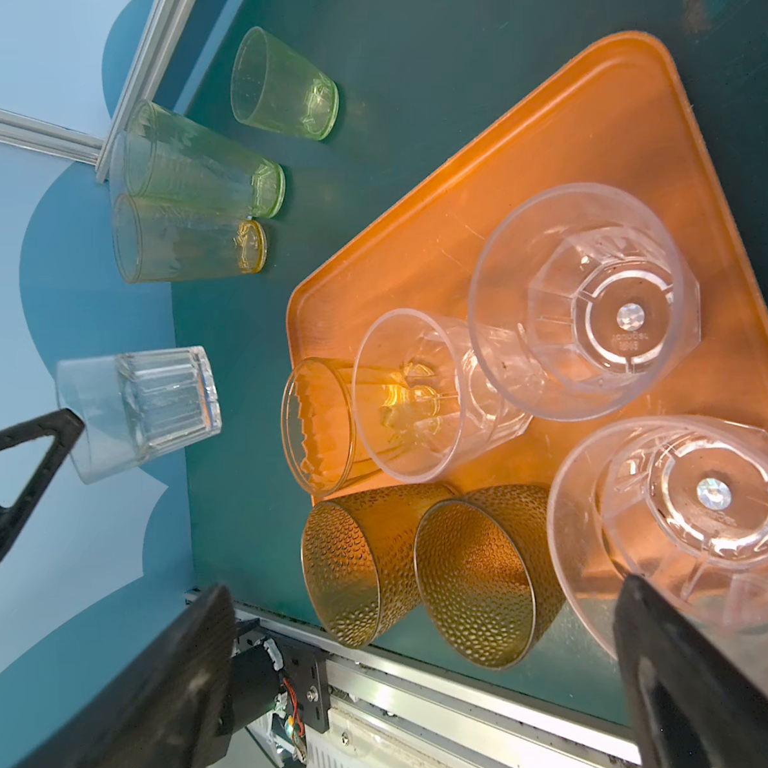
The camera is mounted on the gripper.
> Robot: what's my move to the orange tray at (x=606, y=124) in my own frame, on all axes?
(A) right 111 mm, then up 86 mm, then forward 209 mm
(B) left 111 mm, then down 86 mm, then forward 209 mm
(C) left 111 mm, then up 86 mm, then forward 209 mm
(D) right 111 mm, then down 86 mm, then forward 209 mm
(A)
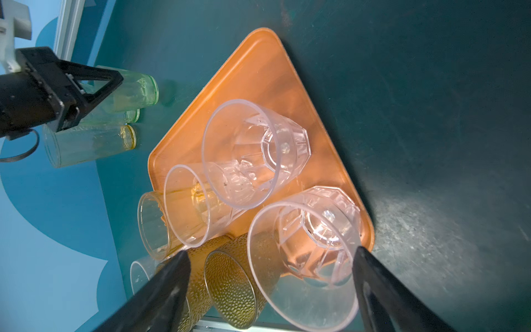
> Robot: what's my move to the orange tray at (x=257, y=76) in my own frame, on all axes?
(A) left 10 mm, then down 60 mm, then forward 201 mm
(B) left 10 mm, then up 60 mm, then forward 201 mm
(B)
